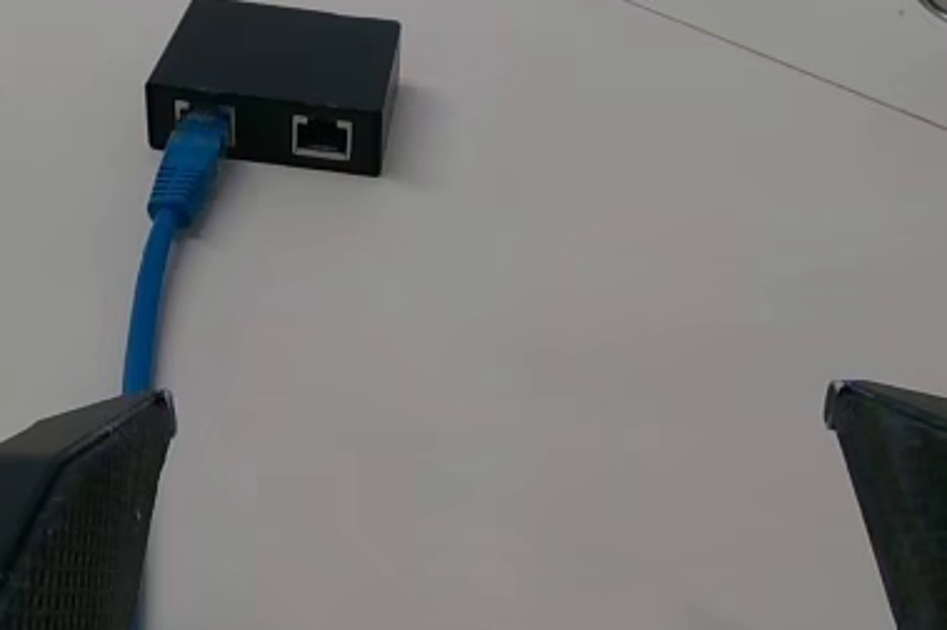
Q1. How much is the width of the small black box? Answer in centimetres. Just the number.
A1. 5.5

Q2. How far into the scene is the small black box, counting from the camera? Answer in centimetres. Just the number.
A2. 22.8

